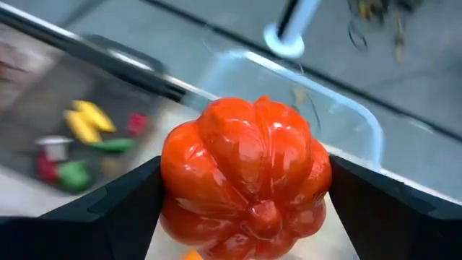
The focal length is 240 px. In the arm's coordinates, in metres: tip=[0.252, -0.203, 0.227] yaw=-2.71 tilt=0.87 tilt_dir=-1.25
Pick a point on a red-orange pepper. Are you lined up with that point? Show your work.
Red-orange pepper: pixel (245, 170)
Where the gripper would land if lowered vertically: (253, 168)
Offset right in the image: about -0.009 m
Offset up in the image: about -0.011 m
Image right, in the arm's axes = (cos(yaw), sin(yaw)) = (cos(-2.71), sin(-2.71)) = (-0.908, -0.418)
Image up, in the arm's axes = (-sin(yaw), cos(yaw)) = (0.418, -0.908)
Move = offset right * image right + offset up * image up = -0.009 * (-0.908, -0.418) + (-0.011) * (0.418, -0.908) = (0.004, 0.014) m
Target = tip + move = (0.252, -0.203) + (0.004, 0.014) = (0.256, -0.189) m
Distance to move = sqrt(0.004^2 + 0.014^2) = 0.015 m
Lined up (within 0.02 m)? 0.015 < 0.02, so yes
